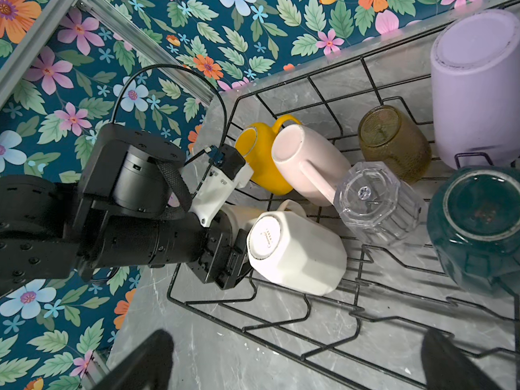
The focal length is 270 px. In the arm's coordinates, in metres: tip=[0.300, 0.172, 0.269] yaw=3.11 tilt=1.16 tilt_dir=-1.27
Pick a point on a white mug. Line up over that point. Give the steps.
White mug: at (297, 254)
Going straight down, the gripper lands at: (445, 363)
Error right in the picture ≈ -0.087 m
Error up in the picture ≈ 0.087 m
Picture right, in the arm's axes = (cos(yaw), sin(yaw)) = (cos(3.11), sin(3.11)) = (-1.000, 0.032)
Picture up, in the arm's axes = (-sin(yaw), cos(yaw)) = (-0.032, -1.000)
Move = error right × picture right + error up × picture up = -0.087 × (-1.000, 0.032) + 0.087 × (-0.032, -1.000) = (0.084, -0.090) m
Target = tip + move = (0.300, 0.172) + (0.084, -0.090) = (0.384, 0.082) m
Distance to move = √(0.084² + (-0.090)²) = 0.123 m
Lined up to begin with (within 0.02 m)? 0.123 ≥ 0.02, so no
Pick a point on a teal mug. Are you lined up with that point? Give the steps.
Teal mug: at (489, 228)
Going straight down, the gripper lands at: (445, 363)
Error right in the picture ≈ 0.072 m
Error up in the picture ≈ 0.063 m
Picture right, in the arm's axes = (cos(yaw), sin(yaw)) = (cos(3.11), sin(3.11)) = (-1.000, 0.032)
Picture up, in the arm's axes = (-sin(yaw), cos(yaw)) = (-0.032, -1.000)
Move = error right × picture right + error up × picture up = 0.072 × (-1.000, 0.032) + 0.063 × (-0.032, -1.000) = (-0.074, -0.061) m
Target = tip + move = (0.300, 0.172) + (-0.074, -0.061) = (0.226, 0.111) m
Distance to move = √((-0.074)² + (-0.061)²) = 0.096 m
Lined up (within 0.02 m)? 0.096 ≥ 0.02, so no
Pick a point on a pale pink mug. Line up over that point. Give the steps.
Pale pink mug: at (311, 163)
Going straight down, the gripper lands at: (445, 363)
Error right in the picture ≈ -0.068 m
Error up in the picture ≈ 0.192 m
Picture right, in the arm's axes = (cos(yaw), sin(yaw)) = (cos(3.11), sin(3.11)) = (-1.000, 0.032)
Picture up, in the arm's axes = (-sin(yaw), cos(yaw)) = (-0.032, -1.000)
Move = error right × picture right + error up × picture up = -0.068 × (-1.000, 0.032) + 0.192 × (-0.032, -1.000) = (0.062, -0.194) m
Target = tip + move = (0.300, 0.172) + (0.062, -0.194) = (0.362, -0.022) m
Distance to move = √(0.062² + (-0.194)²) = 0.204 m
Lined up to begin with (within 0.02 m)? 0.204 ≥ 0.02, so no
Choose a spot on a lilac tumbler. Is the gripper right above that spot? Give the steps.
Lilac tumbler: at (481, 118)
Going straight down, the gripper lands at: (445, 363)
Error right in the picture ≈ 0.098 m
Error up in the picture ≈ 0.161 m
Picture right, in the arm's axes = (cos(yaw), sin(yaw)) = (cos(3.11), sin(3.11)) = (-1.000, 0.032)
Picture up, in the arm's axes = (-sin(yaw), cos(yaw)) = (-0.032, -1.000)
Move = error right × picture right + error up × picture up = 0.098 × (-1.000, 0.032) + 0.161 × (-0.032, -1.000) = (-0.103, -0.158) m
Target = tip + move = (0.300, 0.172) + (-0.103, -0.158) = (0.197, 0.014) m
Distance to move = √((-0.103)² + (-0.158)²) = 0.189 m
Lined up (within 0.02 m)? 0.189 ≥ 0.02, so no
